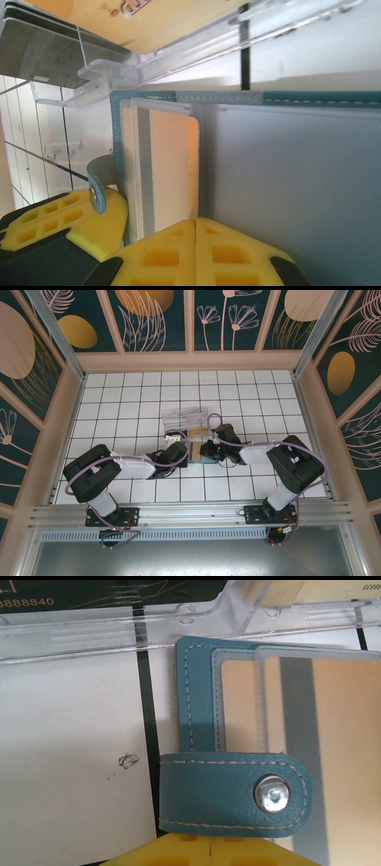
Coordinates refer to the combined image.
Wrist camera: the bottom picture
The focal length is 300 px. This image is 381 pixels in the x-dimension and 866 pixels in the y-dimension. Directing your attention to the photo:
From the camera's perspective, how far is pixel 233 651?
0.108m

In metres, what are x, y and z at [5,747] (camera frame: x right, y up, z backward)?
(-0.054, -0.007, -0.090)

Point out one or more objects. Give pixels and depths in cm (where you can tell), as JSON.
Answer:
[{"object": "metal snap stud", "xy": [273, 792], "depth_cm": 7.0}, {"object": "open card holder", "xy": [196, 694], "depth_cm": 10.2}, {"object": "clear plastic box", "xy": [116, 618]}]

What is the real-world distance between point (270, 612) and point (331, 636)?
0.101 ft

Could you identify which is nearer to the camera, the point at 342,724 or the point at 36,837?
the point at 36,837

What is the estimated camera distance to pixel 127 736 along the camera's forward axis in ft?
0.325

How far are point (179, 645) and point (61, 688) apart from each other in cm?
4.1

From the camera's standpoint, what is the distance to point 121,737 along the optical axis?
9.8 centimetres

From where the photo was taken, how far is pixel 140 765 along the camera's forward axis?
98 mm

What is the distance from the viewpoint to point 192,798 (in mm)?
73

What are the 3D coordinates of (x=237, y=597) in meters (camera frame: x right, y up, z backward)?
(0.018, 0.048, -0.116)

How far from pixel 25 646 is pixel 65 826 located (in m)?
0.056

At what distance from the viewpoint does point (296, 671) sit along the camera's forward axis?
0.109m

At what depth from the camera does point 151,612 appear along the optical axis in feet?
0.356

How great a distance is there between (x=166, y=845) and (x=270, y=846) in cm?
2.6

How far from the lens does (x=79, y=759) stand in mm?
94
